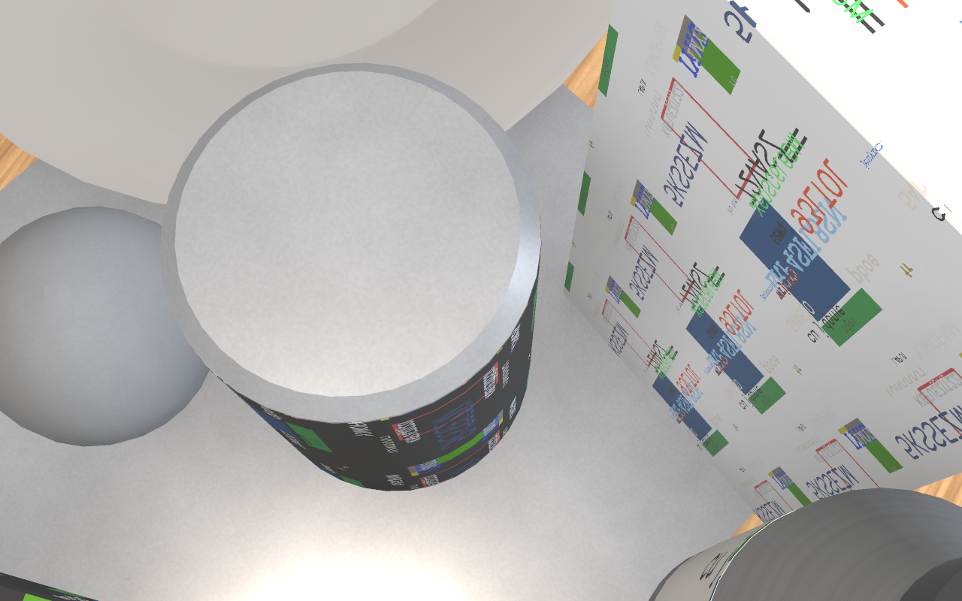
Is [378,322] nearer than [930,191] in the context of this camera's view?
No

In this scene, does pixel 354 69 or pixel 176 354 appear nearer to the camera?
pixel 354 69

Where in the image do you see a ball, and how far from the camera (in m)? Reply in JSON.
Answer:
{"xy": [90, 330], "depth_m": 0.263}

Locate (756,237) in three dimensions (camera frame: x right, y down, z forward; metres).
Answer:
(0.046, -0.010, 0.189)

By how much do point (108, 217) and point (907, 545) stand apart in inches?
7.93

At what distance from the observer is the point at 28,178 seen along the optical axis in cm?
33.9

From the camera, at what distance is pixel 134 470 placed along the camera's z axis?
1.027ft

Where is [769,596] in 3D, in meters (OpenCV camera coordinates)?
(0.045, 0.046, 0.176)

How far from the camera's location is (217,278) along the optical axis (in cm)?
21.3

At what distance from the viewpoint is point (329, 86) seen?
0.734 feet

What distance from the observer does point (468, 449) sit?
27.8 centimetres

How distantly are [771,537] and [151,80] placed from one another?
0.236 meters

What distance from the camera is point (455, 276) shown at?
212 millimetres

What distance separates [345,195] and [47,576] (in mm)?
158

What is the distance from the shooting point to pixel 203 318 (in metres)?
0.210

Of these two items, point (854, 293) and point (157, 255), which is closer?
point (854, 293)

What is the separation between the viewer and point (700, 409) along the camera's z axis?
0.932 ft

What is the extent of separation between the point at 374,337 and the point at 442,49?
0.154m
